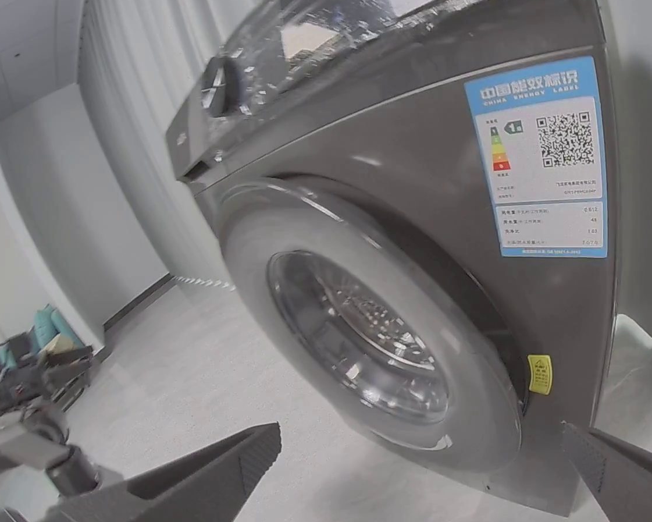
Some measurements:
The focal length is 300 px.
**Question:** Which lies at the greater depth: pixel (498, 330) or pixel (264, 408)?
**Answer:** pixel (264, 408)

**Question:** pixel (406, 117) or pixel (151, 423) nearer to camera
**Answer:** pixel (406, 117)

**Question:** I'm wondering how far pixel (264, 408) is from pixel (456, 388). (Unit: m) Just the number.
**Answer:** 0.997

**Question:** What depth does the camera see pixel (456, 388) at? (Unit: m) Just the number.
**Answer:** 0.232

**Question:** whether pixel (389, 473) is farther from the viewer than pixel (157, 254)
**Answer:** no

